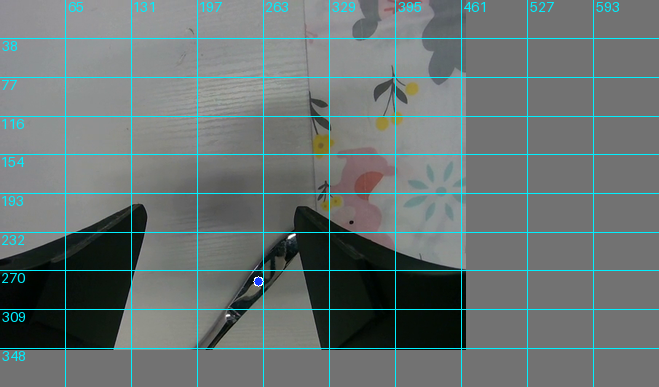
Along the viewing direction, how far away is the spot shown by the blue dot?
Roughly 7.7 inches.

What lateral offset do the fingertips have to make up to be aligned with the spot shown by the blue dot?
Right: 1.0 inches.

